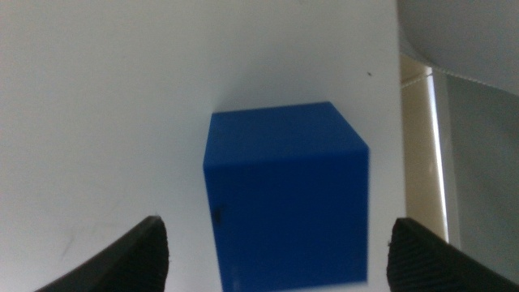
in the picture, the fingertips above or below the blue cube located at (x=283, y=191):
below
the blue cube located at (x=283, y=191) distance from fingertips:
20 millimetres
